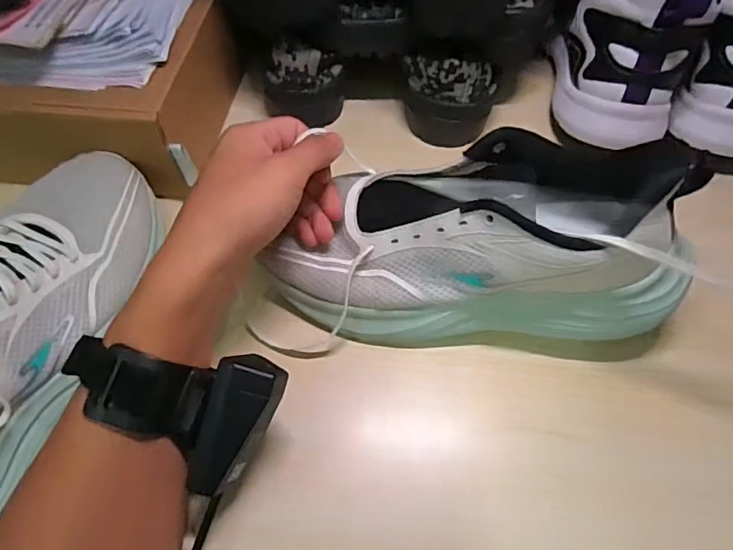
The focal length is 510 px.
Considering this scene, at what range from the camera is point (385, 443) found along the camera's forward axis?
31.1cm

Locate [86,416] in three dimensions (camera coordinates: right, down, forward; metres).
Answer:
(-0.135, 0.068, 0.244)

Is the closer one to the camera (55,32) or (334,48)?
(55,32)

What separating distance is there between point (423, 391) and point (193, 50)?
0.998 feet

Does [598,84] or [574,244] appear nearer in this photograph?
[574,244]

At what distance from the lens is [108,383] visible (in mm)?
243

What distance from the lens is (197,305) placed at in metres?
0.259

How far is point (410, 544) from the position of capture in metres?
0.292

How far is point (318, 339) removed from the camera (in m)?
0.346

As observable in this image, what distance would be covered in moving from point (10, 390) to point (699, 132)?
1.645ft

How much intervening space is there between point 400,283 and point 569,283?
10.0 cm

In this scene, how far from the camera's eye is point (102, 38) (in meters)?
0.361

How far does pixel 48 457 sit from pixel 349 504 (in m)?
0.161

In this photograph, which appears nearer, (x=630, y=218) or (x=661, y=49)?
(x=630, y=218)

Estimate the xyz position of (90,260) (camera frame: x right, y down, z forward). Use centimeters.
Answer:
(-18.0, -0.9, 32.9)

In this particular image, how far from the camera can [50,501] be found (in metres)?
0.232

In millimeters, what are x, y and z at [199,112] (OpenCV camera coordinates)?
(-138, -134, 418)

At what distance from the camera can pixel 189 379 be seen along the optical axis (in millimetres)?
262

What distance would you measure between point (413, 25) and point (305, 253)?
0.631ft

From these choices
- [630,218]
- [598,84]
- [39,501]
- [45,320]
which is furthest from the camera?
[598,84]

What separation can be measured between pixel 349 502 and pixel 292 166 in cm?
19.8

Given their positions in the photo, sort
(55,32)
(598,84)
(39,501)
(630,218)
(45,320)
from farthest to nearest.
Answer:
(598,84) > (55,32) > (45,320) > (630,218) > (39,501)

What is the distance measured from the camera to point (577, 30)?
40.3 cm
